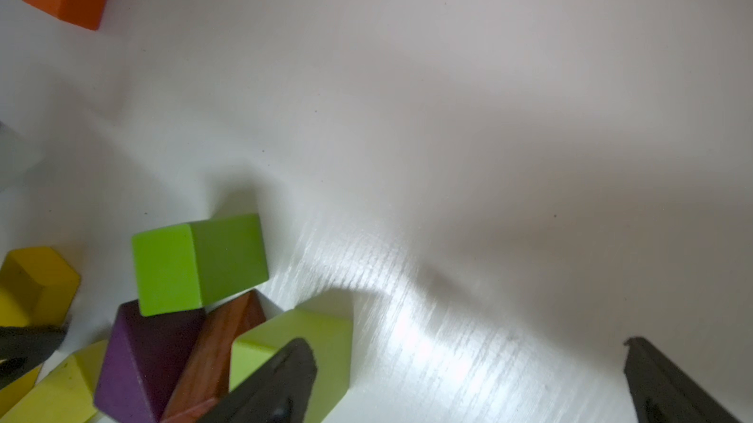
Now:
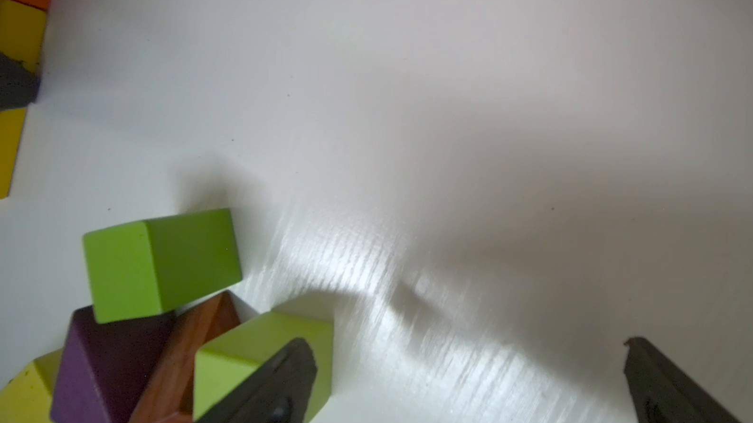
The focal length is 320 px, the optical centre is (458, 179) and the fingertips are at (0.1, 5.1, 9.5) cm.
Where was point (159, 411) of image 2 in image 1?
[195, 398]
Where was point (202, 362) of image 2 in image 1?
[237, 351]
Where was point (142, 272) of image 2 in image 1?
[185, 269]
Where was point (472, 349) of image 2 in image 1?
[481, 345]
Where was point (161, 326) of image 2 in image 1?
[191, 322]
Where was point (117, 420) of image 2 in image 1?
[156, 406]
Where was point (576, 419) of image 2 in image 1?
[577, 410]
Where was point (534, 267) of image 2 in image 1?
[540, 265]
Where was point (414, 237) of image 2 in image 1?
[430, 239]
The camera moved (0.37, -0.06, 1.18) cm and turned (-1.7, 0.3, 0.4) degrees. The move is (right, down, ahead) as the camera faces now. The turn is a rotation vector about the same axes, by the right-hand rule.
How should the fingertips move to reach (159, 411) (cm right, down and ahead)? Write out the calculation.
Match in image 1: (195, 398)
Lens distortion: small
With the camera's turn undone = (195, 398) rotated by (1.7, -0.3, -0.4) degrees = (199, 387)
Parallax in x = 199 - 159 = 40 px
Pixels from centre = 199 - 458 = -259 px
Depth = (focal length * move right - pixels from centre * move ahead) / parallax = (320 * 0.37 - (-259) * 1.18) / 40 = (118.4 - (-305.62)) / 40 = 424.02 / 40 = 10.6 cm
Right of the camera ~ -9.9 cm
Down from the camera ~ 7.2 cm
From the fingertips = (right, down, depth) - fingertips = (-9.9, 7.2, 10.6) - (0.1, 5.1, 9.5) = (-10.0, 2.1, 1.1) cm
Would the fingertips close on that exact spot? no
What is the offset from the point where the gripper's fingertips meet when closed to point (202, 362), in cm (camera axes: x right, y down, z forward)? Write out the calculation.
Match in image 1: (237, 351)
Lens distortion: small
With the camera's turn undone = (237, 351) rotated by (1.7, -0.3, -0.4) degrees = (239, 341)
Parallax in x = 239 - 202 = 37 px
Pixels from centre = 239 - 458 = -219 px
Depth = (focal length * move right - pixels from centre * move ahead) / parallax = (320 * 0.37 - (-219) * 1.18) / 37 = (118.4 - (-258.42)) / 37 = 376.82 / 37 = 10.2 cm
Right of the camera ~ -8.2 cm
Down from the camera ~ 5.5 cm
From the fingertips = (right, down, depth) - fingertips = (-8.2, 5.5, 10.2) - (0.1, 5.1, 9.5) = (-8.3, 0.4, 0.7) cm
Would the fingertips close on that exact spot? no
